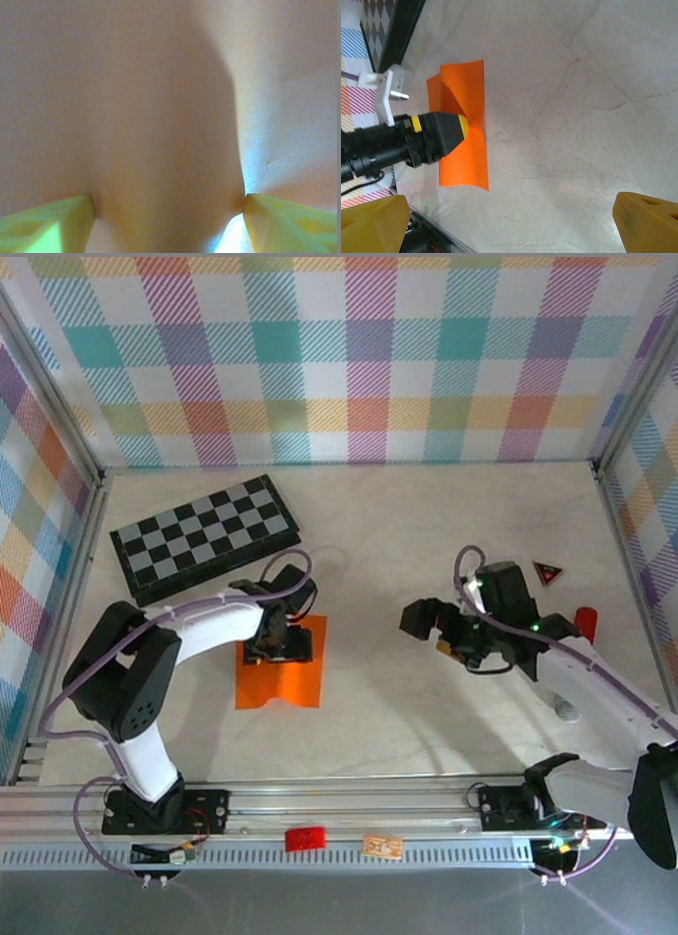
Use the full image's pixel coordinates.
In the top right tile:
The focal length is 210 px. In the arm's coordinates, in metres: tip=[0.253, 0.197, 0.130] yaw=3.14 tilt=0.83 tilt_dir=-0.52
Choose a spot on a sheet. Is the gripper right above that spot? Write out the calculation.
Sheet: at (466, 158)
Where the gripper would land: (605, 157)
Offset right in the image ~ -0.204 m
Offset up in the image ~ -0.032 m
Image right, in the arm's axes = (cos(yaw), sin(yaw)) = (cos(3.14), sin(3.14)) = (-1.000, 0.002)
Image up, in the arm's axes = (-sin(yaw), cos(yaw)) = (-0.002, -1.000)
Move = offset right * image right + offset up * image up = -0.204 * (-1.000, 0.002) + (-0.032) * (-0.002, -1.000) = (0.204, 0.032) m
Target = tip + move = (0.253, 0.197) + (0.204, 0.032) = (0.457, 0.229) m
Length of the move = sqrt(0.204**2 + 0.032**2) = 0.206 m
Lined up (within 0.02 m)? 0.206 >= 0.02, so no
